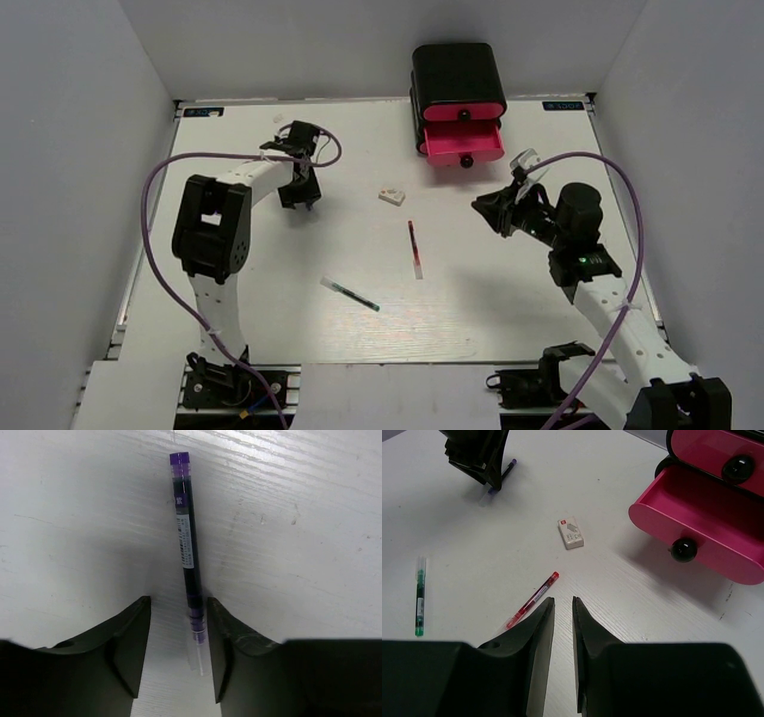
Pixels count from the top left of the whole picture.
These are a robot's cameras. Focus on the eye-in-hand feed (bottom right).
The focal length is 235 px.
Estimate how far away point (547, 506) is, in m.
0.450
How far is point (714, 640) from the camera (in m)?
0.317
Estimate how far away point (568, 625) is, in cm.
33.7
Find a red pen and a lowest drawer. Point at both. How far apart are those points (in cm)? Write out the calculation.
Red pen: at (531, 600), depth: about 35.3 cm
Lowest drawer: at (704, 508), depth: about 33.0 cm
Offset in the image plane: about 28.3 cm
Depth offset = 35.3 - 33.0 = 2.3 cm
Total distance = sqrt(offset in the image plane^2 + depth offset^2) = sqrt(28.3^2 + 2.3^2) = 28.4 cm
